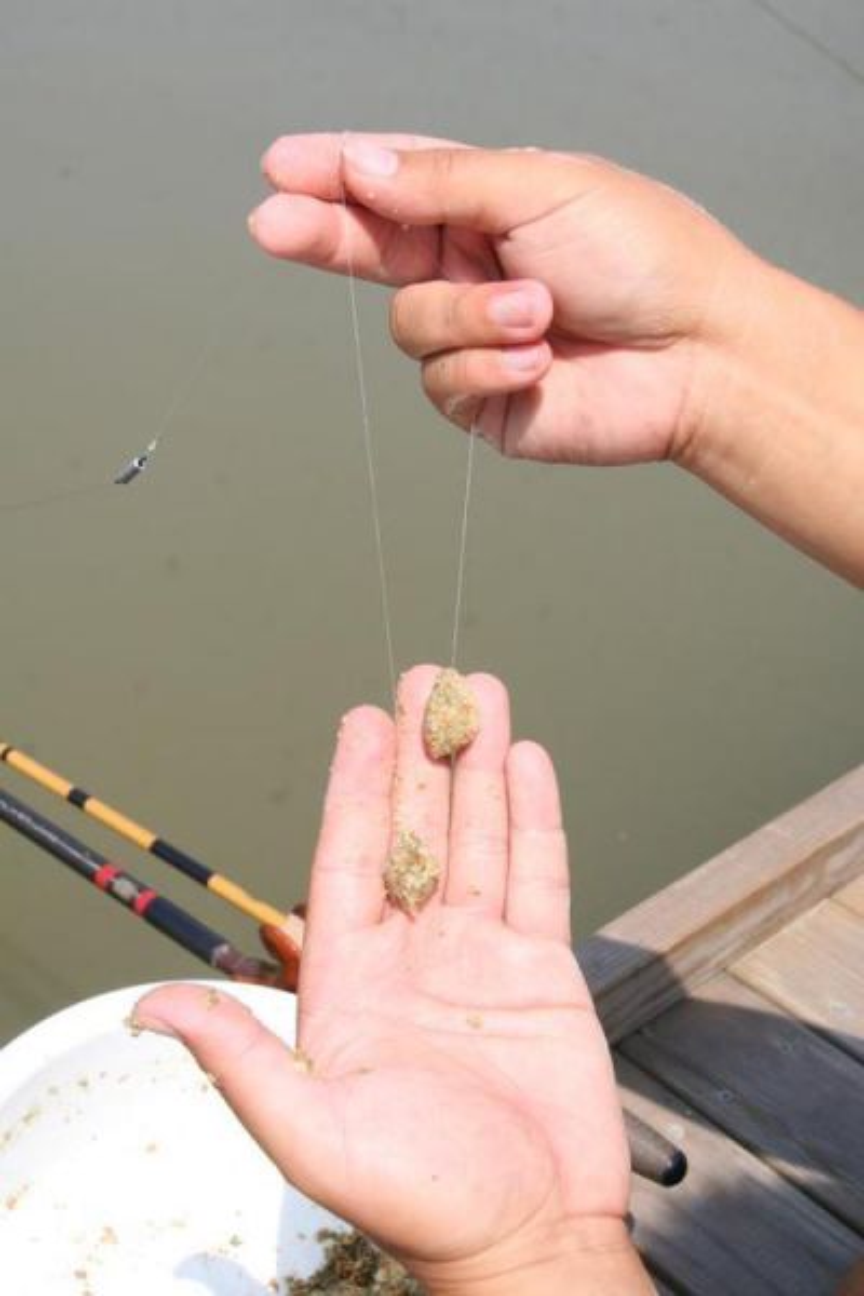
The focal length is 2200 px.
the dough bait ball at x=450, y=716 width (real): 1.6cm
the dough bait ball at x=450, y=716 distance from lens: 68.4cm
